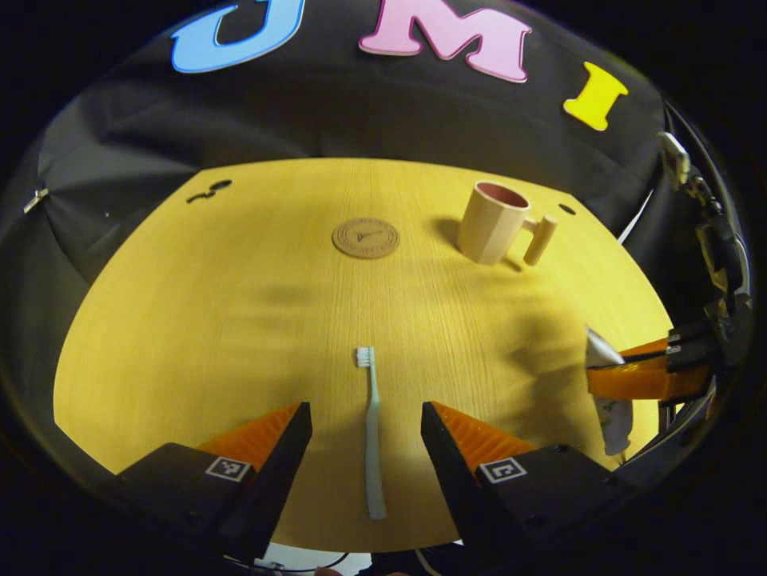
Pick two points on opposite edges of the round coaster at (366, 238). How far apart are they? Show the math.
Real size ≈ 9.3 cm
Opposite edges: (331, 238), (399, 238)
Size in the image = 399 - 331 = 68 px
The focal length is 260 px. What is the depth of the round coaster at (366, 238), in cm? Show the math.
Distance from the camera = focal length · real size / size in the image = 260 · 9.3 / 68 = 35.6 cm
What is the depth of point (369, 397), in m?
0.200
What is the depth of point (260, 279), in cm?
28.3
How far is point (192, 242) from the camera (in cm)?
32.5
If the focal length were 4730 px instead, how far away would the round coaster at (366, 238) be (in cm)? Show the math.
Distance from the camera = focal length · real size / size in the image = 4730 · 9.3 / 68 = 646.9 cm
